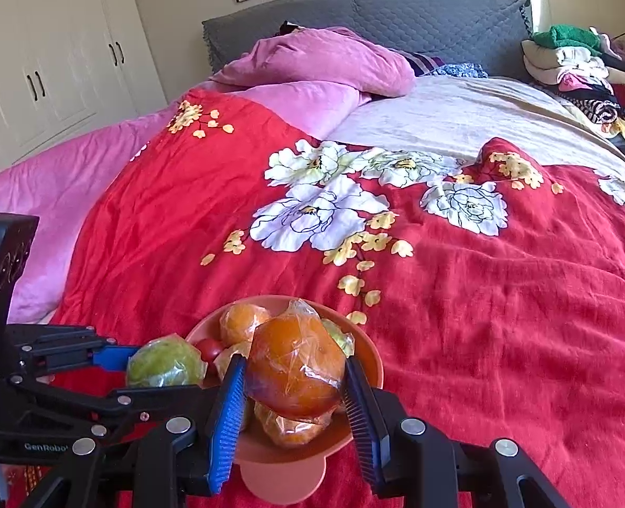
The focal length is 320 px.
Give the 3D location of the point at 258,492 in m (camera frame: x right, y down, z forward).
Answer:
(-0.027, 0.125, 0.134)

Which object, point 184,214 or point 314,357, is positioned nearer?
point 314,357

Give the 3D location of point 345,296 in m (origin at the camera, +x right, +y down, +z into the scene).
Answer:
(0.027, 0.035, 0.263)

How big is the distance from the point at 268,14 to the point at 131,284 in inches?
81.50

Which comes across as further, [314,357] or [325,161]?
[325,161]

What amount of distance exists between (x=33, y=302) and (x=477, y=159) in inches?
26.73

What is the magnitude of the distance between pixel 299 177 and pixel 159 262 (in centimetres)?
22.7

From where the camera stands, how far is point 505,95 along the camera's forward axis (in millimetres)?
879

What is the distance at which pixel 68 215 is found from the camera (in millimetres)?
357

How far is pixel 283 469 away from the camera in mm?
143

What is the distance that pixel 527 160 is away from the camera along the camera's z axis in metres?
0.367

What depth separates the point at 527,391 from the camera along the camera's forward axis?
16.0 cm

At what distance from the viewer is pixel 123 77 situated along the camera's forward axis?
2.012 meters

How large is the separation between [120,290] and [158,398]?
9.43 inches

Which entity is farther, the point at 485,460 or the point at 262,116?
the point at 262,116

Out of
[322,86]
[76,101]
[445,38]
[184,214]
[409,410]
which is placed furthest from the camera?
[76,101]

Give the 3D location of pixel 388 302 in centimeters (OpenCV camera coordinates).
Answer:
(6.0, 3.8, 24.8)

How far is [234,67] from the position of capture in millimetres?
852

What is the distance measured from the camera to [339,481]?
145 mm

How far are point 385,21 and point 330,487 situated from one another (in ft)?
6.741

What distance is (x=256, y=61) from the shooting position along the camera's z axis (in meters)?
0.806

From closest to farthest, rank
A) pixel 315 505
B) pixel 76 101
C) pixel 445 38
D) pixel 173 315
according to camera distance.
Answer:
pixel 315 505
pixel 173 315
pixel 445 38
pixel 76 101

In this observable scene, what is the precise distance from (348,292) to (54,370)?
0.754 feet
